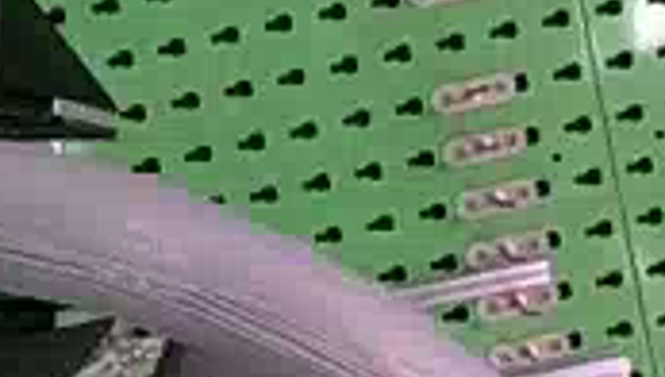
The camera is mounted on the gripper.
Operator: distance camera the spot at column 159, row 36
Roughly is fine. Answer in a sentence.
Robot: Its depth is about 79 centimeters.
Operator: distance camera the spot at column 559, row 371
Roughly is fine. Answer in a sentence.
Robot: Its depth is about 35 centimeters.
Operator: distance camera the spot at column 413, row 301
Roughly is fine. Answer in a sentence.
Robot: Its depth is about 76 centimeters.
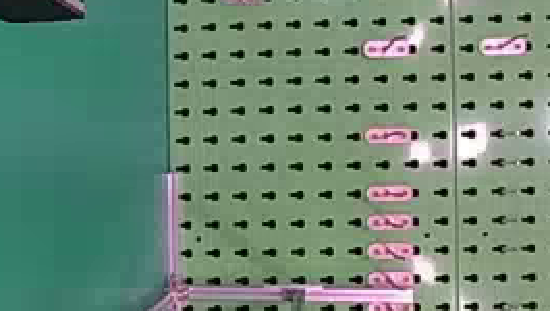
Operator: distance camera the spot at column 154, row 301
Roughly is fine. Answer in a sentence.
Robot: Its depth is about 69 centimeters.
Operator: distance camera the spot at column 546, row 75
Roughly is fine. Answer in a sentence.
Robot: Its depth is about 76 centimeters.
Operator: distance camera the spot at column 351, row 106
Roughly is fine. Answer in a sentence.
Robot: Its depth is about 79 centimeters.
